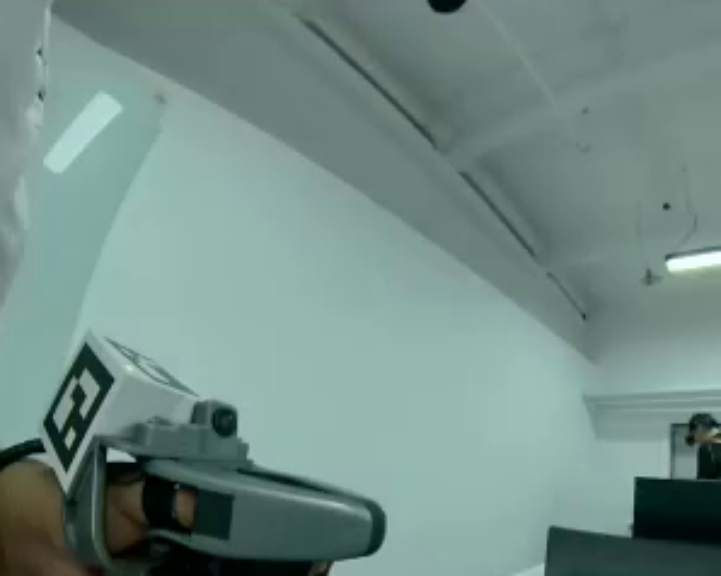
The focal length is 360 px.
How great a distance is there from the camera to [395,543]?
1628mm

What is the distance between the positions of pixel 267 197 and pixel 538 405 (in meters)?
2.579

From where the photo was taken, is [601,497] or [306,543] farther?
[601,497]

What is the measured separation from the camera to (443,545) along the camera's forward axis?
1776 mm

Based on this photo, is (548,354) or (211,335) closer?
(211,335)

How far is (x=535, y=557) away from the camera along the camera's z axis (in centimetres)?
217.2

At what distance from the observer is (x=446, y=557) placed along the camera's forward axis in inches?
68.83

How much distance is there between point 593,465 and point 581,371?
1138mm

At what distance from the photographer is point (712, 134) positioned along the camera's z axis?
182.5 centimetres

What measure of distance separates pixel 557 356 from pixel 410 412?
6.940 feet

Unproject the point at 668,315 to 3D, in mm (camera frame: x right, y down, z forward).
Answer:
(3418, 114, 3213)

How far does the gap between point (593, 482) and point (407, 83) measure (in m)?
4.301

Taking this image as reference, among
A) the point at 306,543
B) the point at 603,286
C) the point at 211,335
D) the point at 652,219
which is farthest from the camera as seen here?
the point at 603,286

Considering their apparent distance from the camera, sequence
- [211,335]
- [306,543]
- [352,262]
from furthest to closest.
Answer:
[352,262] > [211,335] > [306,543]

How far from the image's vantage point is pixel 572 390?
3.263 meters

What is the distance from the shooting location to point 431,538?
1.755 metres

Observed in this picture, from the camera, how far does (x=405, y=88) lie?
264.5 centimetres

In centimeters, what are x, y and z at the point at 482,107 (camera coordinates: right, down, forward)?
(78.1, -132.7, 254.9)

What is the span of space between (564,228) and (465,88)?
1.681 meters

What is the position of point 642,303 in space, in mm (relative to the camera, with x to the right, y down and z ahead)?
(3294, 5, 3569)

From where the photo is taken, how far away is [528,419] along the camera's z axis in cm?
264.6

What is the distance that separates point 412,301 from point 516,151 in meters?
1.560

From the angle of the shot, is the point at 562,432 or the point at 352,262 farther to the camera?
the point at 562,432
